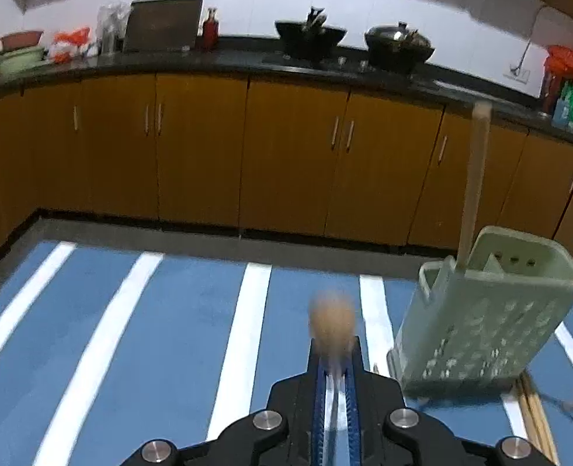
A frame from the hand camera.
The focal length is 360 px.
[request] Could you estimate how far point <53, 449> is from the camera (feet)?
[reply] I'd estimate 0.6ft.
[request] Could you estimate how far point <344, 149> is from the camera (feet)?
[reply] I'd estimate 4.5ft.
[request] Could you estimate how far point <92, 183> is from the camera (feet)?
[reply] I'd estimate 5.0ft.
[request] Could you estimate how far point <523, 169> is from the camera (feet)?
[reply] I'd estimate 4.4ft.
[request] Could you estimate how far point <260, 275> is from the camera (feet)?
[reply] I'd estimate 1.3ft.
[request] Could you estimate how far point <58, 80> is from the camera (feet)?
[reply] I'd estimate 4.2ft.
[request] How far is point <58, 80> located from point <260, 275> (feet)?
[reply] roughly 5.0ft
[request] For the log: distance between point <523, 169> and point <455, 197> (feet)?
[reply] Looks like 1.2ft.
